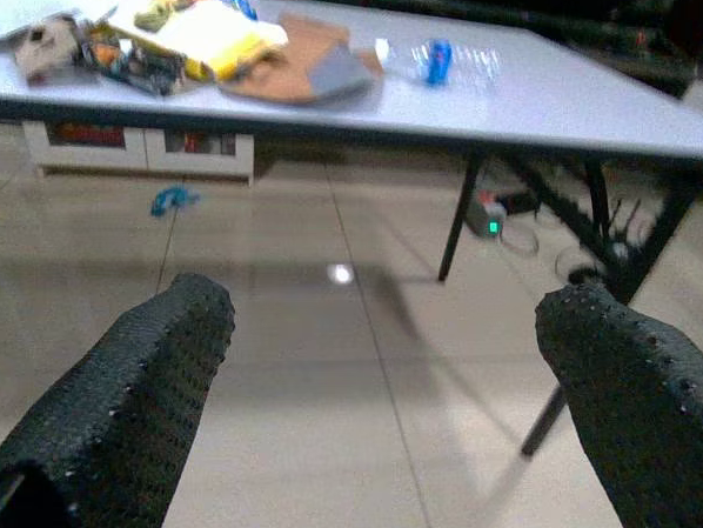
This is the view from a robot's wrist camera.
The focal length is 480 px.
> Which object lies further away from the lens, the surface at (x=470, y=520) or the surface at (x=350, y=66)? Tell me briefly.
the surface at (x=470, y=520)
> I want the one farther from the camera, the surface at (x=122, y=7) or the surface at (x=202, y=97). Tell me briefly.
Probably the surface at (x=122, y=7).
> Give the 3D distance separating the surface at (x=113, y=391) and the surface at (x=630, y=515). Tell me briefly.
~3.1 in
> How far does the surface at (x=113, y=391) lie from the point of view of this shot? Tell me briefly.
Maybe 2.4 in.
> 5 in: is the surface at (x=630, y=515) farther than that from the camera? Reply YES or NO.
NO.
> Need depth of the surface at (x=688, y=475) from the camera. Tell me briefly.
About 2.5 in from the camera.
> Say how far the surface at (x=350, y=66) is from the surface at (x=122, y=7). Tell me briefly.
The distance is about 10.5 in.
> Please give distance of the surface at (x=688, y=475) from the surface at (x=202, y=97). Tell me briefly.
It's about 17.9 in.
